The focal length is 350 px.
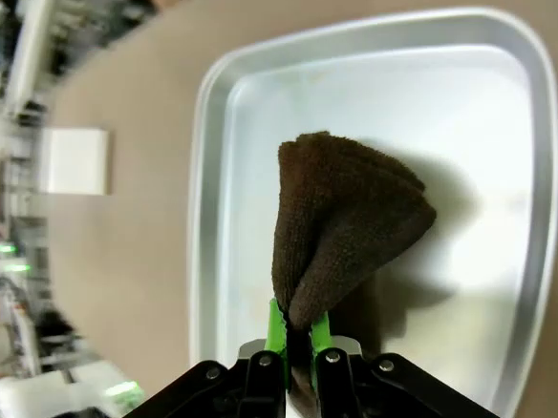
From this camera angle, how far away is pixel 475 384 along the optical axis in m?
0.19

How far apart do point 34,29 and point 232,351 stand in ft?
6.05

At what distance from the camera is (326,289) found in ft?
0.40

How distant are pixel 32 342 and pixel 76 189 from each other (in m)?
2.02

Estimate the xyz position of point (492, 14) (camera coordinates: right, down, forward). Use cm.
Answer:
(13.3, -12.3, 16.5)

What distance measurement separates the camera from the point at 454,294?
0.20m

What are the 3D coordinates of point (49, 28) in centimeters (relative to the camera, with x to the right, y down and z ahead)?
(-117.7, -93.2, 133.3)

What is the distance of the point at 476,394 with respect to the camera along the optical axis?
0.610ft

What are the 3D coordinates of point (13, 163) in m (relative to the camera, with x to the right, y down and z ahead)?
(-3.596, -0.638, 3.734)

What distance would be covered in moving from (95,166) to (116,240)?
0.410 feet

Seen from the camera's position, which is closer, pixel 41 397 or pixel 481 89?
pixel 481 89

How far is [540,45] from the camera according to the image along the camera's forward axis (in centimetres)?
14.6

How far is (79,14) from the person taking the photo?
8.445 ft

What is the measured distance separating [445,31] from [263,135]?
17.5 cm

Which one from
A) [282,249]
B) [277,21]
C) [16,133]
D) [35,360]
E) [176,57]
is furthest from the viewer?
[16,133]

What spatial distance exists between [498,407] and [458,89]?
0.22 m

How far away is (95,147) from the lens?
50.5 centimetres

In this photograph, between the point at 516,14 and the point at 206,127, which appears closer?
the point at 516,14

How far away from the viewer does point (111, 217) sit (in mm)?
509

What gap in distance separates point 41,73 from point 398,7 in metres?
1.80

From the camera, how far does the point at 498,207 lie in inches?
7.31

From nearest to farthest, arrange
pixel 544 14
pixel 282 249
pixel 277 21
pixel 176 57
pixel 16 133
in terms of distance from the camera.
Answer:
1. pixel 282 249
2. pixel 544 14
3. pixel 277 21
4. pixel 176 57
5. pixel 16 133

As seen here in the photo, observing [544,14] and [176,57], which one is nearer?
[544,14]
